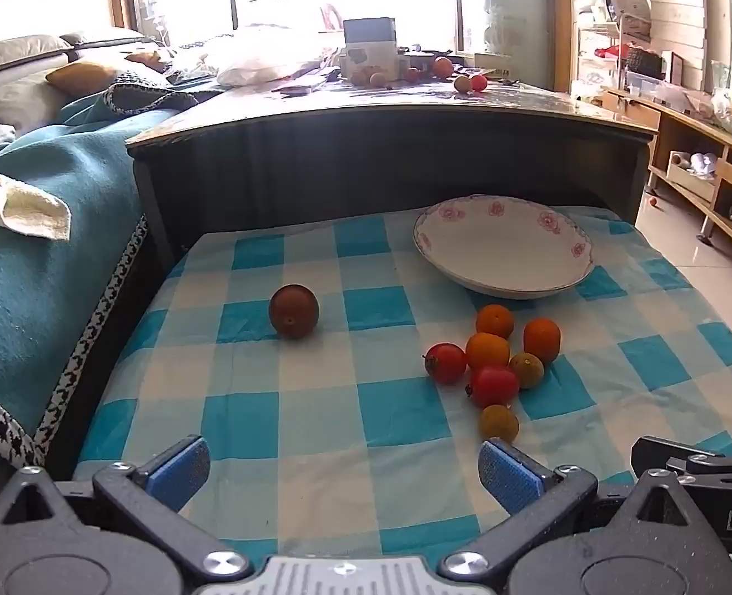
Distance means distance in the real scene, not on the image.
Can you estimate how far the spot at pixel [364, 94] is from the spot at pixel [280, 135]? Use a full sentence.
Taking depth into account, the spot at pixel [280, 135] and the spot at pixel [364, 94] are 13.8cm apart.
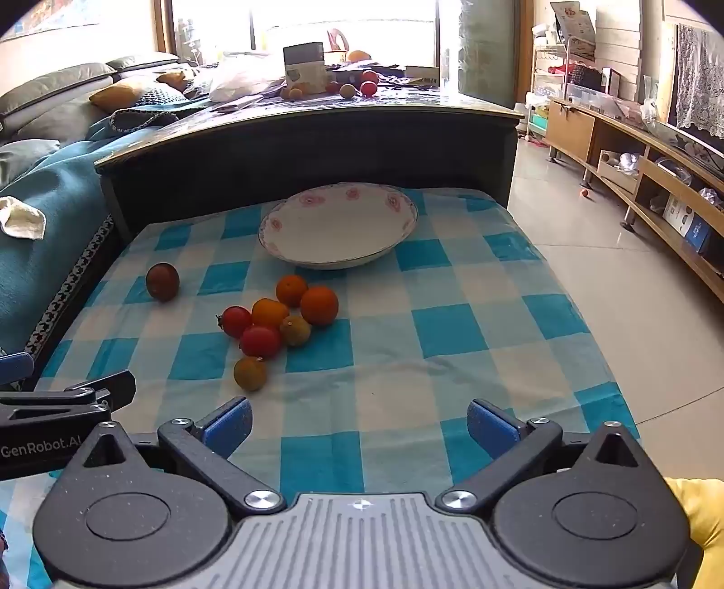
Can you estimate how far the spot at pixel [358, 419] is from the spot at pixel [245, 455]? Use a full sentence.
Taking depth into account, the spot at pixel [245, 455] and the spot at pixel [358, 419] are 8.2cm apart.
